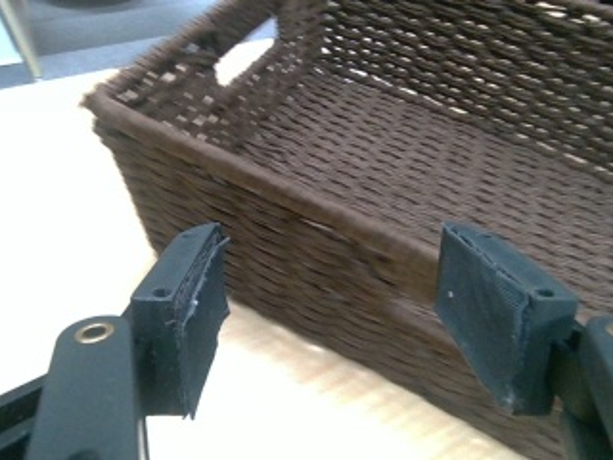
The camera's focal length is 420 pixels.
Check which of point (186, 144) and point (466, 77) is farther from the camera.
point (466, 77)
